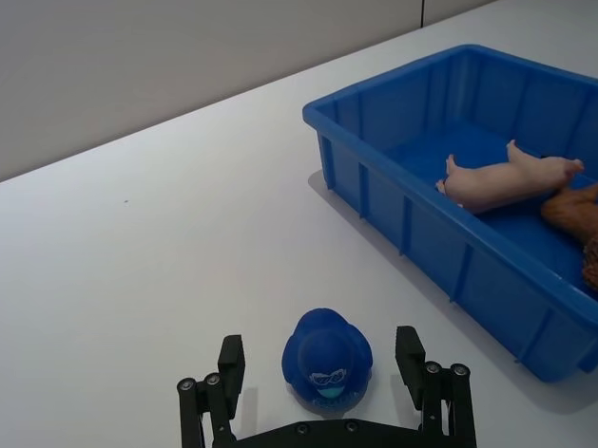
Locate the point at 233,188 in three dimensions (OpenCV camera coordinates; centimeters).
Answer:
(-5.9, -3.2, 34.0)

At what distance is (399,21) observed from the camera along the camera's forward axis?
0.567 meters

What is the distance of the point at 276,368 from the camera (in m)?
0.213

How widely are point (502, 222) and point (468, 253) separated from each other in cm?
9.4

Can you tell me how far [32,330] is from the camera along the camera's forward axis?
0.254 metres

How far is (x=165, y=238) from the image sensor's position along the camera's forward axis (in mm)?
303

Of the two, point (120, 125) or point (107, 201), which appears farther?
point (120, 125)

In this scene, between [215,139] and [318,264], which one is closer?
[318,264]

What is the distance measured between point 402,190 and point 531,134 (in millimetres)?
174

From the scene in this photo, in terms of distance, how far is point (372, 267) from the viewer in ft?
0.833

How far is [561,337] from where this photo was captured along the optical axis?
160 millimetres

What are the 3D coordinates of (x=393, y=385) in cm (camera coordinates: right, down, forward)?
(4.9, 8.5, 19.7)

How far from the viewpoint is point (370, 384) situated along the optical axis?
0.200 m

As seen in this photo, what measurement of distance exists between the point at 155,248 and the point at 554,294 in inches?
10.33

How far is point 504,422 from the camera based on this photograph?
0.581 feet

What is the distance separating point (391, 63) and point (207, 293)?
0.405m

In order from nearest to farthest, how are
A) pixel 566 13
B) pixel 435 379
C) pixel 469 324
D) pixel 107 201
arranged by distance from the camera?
pixel 435 379
pixel 469 324
pixel 107 201
pixel 566 13

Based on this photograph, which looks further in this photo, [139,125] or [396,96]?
[139,125]

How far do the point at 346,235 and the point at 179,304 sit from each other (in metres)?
0.127

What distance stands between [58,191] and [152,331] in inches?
8.91

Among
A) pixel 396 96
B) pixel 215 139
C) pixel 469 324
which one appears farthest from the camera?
pixel 215 139

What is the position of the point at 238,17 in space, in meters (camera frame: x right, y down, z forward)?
(-0.074, -0.252, 0.449)

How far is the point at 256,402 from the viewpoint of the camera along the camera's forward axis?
7.89 inches
